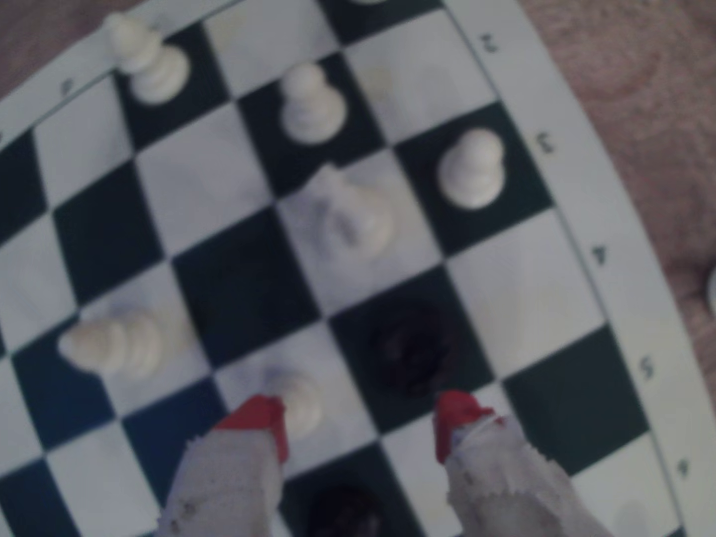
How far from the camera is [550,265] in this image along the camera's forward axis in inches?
6.78

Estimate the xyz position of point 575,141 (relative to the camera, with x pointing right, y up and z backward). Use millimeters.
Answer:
(67, 40, -177)

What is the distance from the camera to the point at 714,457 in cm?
15.8

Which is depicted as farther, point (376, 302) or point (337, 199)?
point (376, 302)

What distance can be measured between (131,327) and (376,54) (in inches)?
4.47

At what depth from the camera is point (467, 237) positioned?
6.90 inches

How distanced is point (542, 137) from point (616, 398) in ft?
0.270

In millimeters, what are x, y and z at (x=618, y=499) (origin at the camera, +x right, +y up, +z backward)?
(79, -71, -160)

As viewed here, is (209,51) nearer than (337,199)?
No

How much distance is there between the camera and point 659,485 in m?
0.160

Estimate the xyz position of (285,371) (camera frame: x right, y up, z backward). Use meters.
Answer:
(-0.021, -0.030, -0.175)

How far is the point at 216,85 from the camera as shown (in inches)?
7.45

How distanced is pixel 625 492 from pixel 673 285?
0.066 meters

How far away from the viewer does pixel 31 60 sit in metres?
0.201

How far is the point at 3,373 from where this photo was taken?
0.183m

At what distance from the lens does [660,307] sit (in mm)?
167

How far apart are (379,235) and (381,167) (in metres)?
0.024

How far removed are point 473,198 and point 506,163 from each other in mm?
18

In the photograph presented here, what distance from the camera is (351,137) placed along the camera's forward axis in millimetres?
183

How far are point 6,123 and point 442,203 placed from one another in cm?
17.1
